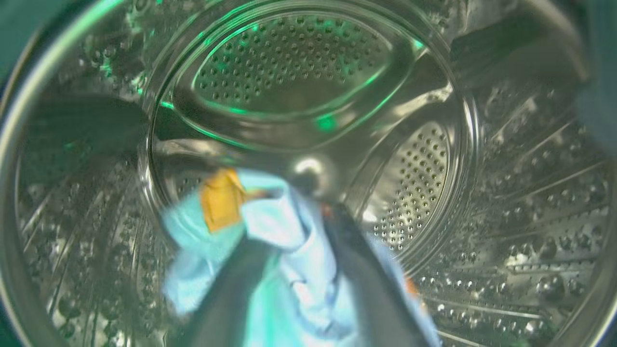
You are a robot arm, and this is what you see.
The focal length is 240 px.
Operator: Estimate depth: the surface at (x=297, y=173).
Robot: roughly 354 mm
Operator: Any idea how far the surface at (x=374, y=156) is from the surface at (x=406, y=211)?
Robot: roughly 105 mm
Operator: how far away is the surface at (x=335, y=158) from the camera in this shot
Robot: roughly 350 mm
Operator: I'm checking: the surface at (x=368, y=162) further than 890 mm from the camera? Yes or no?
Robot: no
